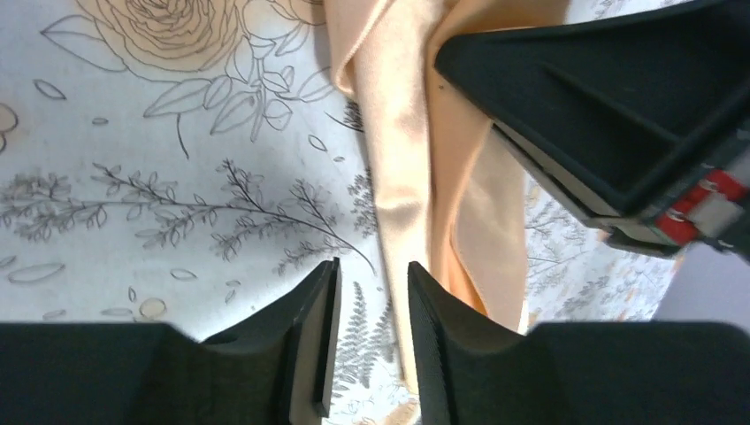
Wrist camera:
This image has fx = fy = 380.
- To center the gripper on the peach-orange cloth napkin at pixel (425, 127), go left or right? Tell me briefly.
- Pretty sure it's right.
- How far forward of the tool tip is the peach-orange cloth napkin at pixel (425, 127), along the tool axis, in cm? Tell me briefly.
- 4.1 centimetres forward.
